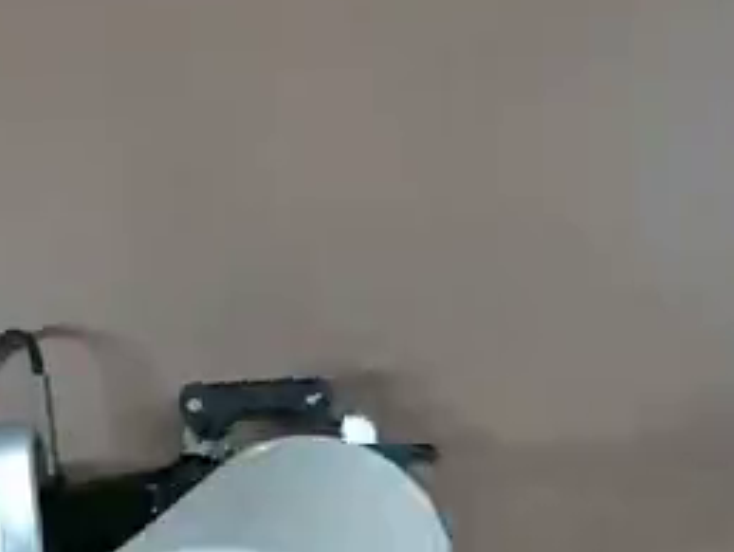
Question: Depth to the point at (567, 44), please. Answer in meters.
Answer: About 0.492 m.

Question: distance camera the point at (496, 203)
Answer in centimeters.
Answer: About 49.2 cm.

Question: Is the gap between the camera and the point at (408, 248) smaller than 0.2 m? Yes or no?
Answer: No.

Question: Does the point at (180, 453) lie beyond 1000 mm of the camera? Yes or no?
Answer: No.

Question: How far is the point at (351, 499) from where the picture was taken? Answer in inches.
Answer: About 7.1 in.

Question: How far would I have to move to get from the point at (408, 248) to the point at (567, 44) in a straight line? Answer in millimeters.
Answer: About 114 mm.

